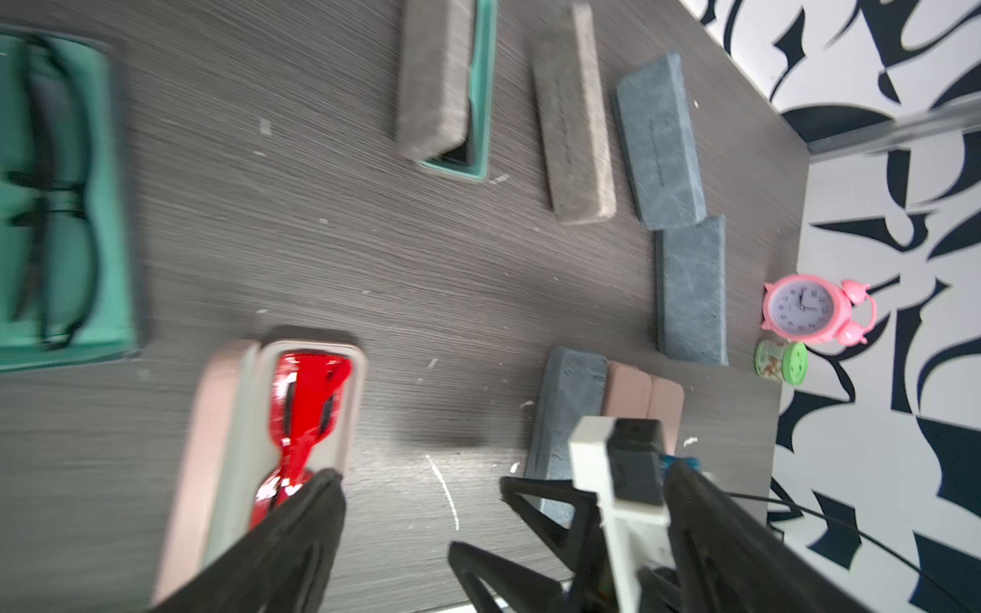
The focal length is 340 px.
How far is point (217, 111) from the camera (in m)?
0.22
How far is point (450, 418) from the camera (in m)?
0.31
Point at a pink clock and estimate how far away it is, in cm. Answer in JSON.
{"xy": [805, 305], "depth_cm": 55.8}
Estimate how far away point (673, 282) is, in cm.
41.8
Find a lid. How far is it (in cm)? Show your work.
Pixel: (795, 354)
Endpoints: (795, 342), (795, 385)
Apparent size = 385 - 342 = 43 px
True size ≈ 6.7 cm
Distance = focal length × true size / apparent size = 340 × 6.7 / 43 = 53.0 cm
